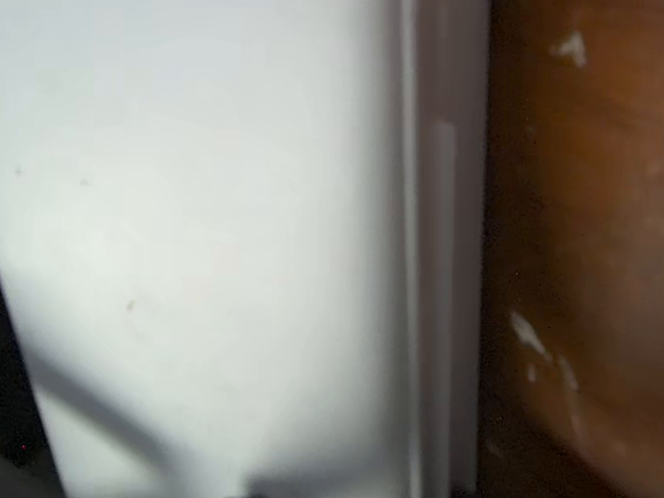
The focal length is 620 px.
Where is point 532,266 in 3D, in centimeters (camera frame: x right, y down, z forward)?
(2.7, 0.2, 8.6)

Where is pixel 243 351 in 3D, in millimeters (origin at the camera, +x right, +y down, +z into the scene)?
(-12, 12, 85)

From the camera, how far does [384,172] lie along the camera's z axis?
64 mm

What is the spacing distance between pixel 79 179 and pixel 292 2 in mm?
45

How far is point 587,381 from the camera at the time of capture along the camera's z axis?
82 mm

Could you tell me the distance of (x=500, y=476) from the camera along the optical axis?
10.7 cm

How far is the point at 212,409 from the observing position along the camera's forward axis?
94 millimetres

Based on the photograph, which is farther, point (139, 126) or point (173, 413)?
point (173, 413)

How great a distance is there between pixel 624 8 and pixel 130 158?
2.35 inches

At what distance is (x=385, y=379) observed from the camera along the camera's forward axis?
76mm

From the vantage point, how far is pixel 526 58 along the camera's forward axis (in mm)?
76

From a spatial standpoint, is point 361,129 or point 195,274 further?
point 195,274

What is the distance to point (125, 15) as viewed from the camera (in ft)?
0.23

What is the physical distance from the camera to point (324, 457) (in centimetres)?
8.5

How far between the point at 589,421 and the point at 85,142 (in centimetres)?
7.5

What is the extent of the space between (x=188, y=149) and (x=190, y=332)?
1.07 inches

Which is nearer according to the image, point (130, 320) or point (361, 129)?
point (361, 129)

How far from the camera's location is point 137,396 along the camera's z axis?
10.4 cm

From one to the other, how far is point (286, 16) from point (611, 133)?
0.122ft

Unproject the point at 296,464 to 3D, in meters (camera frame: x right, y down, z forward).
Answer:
(-0.005, 0.027, 0.089)

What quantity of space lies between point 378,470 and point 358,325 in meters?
0.02
